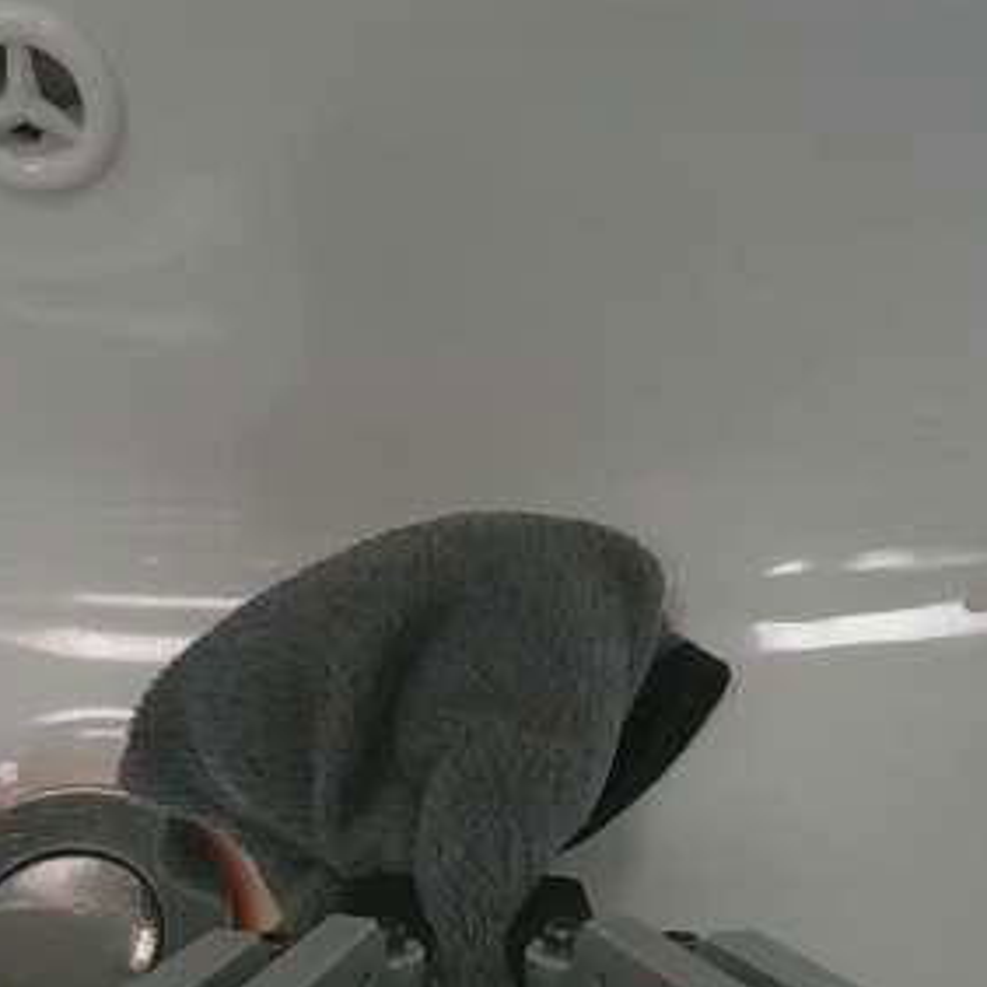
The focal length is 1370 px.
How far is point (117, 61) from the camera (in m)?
0.21
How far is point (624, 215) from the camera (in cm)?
22.5
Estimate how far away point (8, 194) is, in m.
0.23
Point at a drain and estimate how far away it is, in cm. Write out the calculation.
Position in the image: (26, 89)
Opposite edges: (8, 6), (45, 191)
Size in the image = √((45 − 8)² + (191 − 6)²) = 189 px
Physical size ≈ 2.8 cm
Distance = focal length × physical size / size in the image = 1370 × 2.8 / 189 = 20.3 cm
